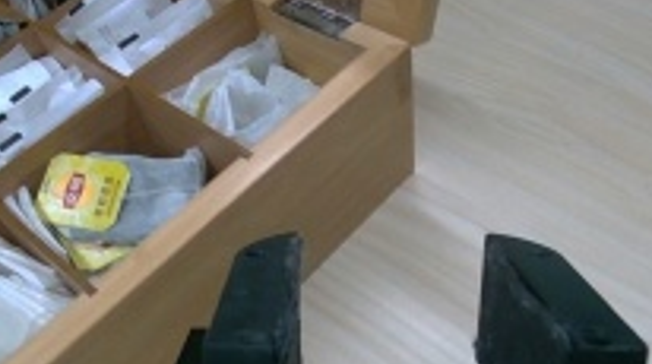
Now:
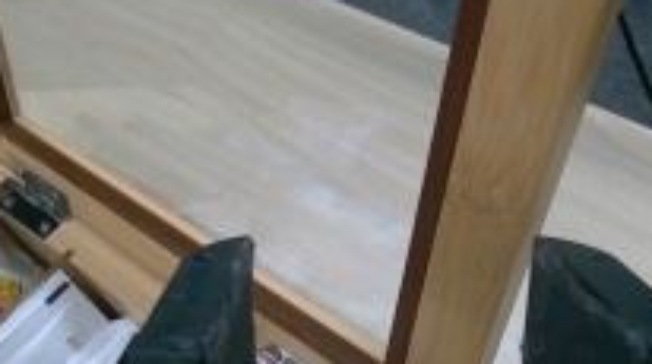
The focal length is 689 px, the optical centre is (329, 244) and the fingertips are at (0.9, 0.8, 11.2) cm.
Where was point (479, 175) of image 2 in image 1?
out of view
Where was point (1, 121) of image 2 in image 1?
out of view
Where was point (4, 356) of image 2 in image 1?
[102, 9]
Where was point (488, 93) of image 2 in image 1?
out of view
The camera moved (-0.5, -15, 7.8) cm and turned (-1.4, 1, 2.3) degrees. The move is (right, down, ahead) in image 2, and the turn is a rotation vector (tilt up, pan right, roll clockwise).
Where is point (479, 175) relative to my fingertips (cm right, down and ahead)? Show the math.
Match in image 1: out of view, so can't triangulate
Estimated depth ≈ 13.0 cm
Right of the camera = (x - centre x) · depth / focal length = (479 - 329) · 13.0 / 689 = 2.8 cm
Down from the camera = (y - centre y) · depth / focal length = (175 - 244) · 13.0 / 689 = -1.3 cm
Offset = (right, down, depth) - fingertips = (2.8, -1.3, 13.0) - (0.9, 0.8, 11.2) = (1.9, -2.1, 1.8) cm
Between the fingers? no
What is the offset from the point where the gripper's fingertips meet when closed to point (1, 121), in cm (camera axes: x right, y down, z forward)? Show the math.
Match in image 1: out of view, so can't triangulate
Estimated depth ≈ 26.6 cm
Right of the camera = (x - centre x) · depth / focal length = (1 - 329) · 26.6 / 689 = -12.7 cm
Down from the camera = (y - centre y) · depth / focal length = (121 - 244) · 26.6 / 689 = -4.7 cm
Offset = (right, down, depth) - fingertips = (-12.7, -4.7, 26.6) - (0.9, 0.8, 11.2) = (-13.6, -5.5, 15.4) cm
Between the fingers? no
